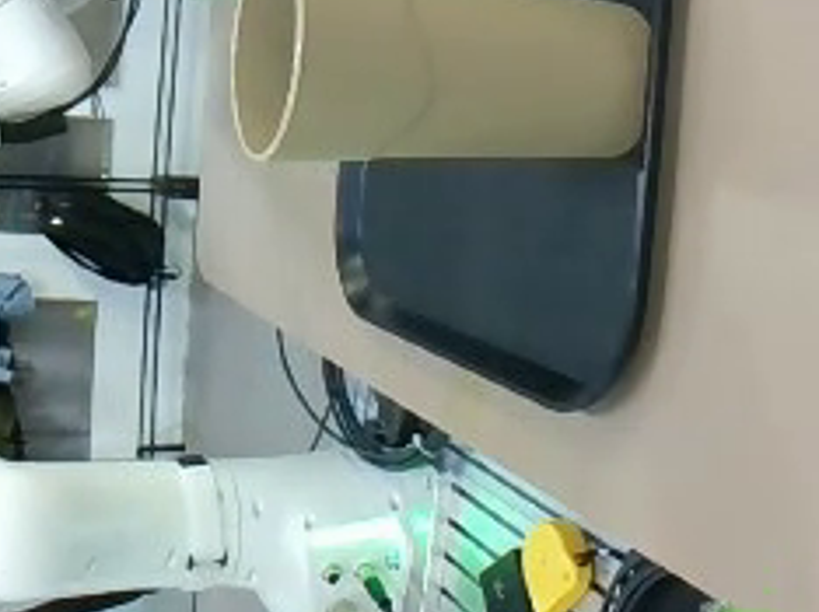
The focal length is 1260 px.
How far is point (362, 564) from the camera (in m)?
1.012
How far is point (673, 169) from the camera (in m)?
0.490
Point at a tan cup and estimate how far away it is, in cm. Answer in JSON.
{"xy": [365, 57], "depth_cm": 43.9}
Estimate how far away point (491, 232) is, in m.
0.629
